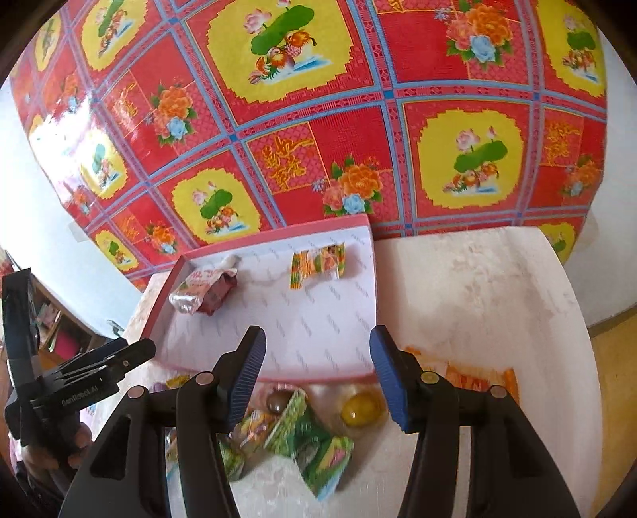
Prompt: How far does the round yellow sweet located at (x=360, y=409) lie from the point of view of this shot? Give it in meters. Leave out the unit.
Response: 0.145

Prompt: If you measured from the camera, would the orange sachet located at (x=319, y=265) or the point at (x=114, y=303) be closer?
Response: orange sachet located at (x=319, y=265)

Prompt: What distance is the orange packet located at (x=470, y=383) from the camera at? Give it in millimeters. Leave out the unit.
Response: 124

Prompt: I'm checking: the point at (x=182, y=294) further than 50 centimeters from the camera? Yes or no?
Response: No.

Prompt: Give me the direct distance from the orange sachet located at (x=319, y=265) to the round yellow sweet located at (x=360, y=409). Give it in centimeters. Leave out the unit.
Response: 13.9

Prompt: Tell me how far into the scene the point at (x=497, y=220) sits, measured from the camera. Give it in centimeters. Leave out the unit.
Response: 22.6

